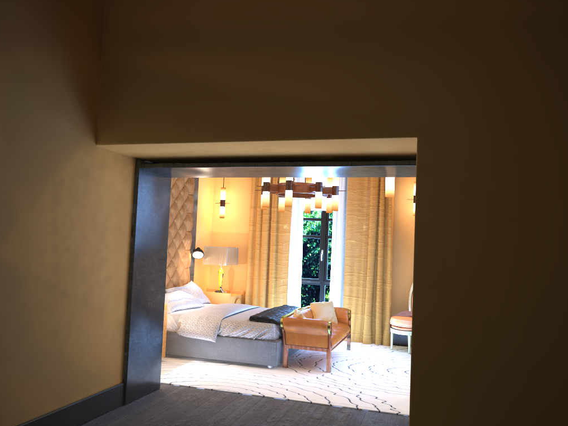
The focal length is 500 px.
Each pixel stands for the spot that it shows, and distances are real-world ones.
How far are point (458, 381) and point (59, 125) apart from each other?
10.6 ft

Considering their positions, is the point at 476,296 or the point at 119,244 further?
the point at 119,244

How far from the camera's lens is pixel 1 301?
3.13m

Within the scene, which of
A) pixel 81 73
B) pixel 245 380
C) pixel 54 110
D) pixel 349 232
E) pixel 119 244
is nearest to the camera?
pixel 54 110

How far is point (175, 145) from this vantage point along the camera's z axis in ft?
12.7

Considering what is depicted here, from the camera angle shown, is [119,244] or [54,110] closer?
[54,110]

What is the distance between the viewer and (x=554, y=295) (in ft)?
9.72

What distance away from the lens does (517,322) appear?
301 centimetres

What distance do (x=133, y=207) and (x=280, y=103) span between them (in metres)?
1.78

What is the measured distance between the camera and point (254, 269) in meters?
8.38

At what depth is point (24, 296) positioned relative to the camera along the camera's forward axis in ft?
10.8

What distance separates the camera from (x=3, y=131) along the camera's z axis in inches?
123

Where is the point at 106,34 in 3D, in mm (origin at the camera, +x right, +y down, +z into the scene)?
(-1431, -1442, 4050)

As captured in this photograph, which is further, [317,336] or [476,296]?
[317,336]

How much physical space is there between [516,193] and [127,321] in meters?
3.31

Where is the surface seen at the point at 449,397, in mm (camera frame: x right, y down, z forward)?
(1036, 1154, 3079)

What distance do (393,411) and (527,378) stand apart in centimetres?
176

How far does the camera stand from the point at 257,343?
19.3 ft

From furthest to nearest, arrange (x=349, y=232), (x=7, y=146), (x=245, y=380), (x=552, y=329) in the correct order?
(x=349, y=232), (x=245, y=380), (x=7, y=146), (x=552, y=329)

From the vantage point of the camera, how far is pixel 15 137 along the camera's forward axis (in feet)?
10.6

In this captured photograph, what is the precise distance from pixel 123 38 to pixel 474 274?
125 inches

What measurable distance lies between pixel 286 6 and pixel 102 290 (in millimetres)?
2656

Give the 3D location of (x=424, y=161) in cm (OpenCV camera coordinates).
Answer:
(92, -33, 325)
